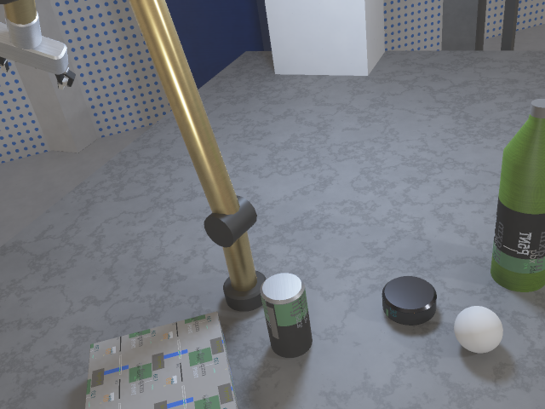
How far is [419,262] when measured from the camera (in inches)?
38.28

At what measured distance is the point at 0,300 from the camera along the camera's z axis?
41.35 inches

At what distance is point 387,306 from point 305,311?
0.147 meters

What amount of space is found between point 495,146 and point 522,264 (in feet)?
1.631

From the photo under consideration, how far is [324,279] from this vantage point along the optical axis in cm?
97.2

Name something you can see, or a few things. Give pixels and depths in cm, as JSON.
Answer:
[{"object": "can", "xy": [286, 314], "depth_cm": 77.6}]

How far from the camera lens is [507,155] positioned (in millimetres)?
787

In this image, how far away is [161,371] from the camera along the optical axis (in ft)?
2.530

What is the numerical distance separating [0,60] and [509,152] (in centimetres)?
84.6

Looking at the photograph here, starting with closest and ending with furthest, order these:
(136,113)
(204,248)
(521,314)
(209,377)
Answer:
(209,377)
(521,314)
(204,248)
(136,113)

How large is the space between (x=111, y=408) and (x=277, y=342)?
0.249 m

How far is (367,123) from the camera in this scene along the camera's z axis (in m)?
1.468

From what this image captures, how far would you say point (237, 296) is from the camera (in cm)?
91.4

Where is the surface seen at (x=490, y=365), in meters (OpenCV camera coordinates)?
(0.310, 0.229, 0.772)

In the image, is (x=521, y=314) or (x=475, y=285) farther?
(x=475, y=285)

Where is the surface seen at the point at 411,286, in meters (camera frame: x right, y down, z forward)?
(0.225, 0.133, 0.875)

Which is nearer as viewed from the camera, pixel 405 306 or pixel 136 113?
pixel 405 306

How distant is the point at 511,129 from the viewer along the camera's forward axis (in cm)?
133.1
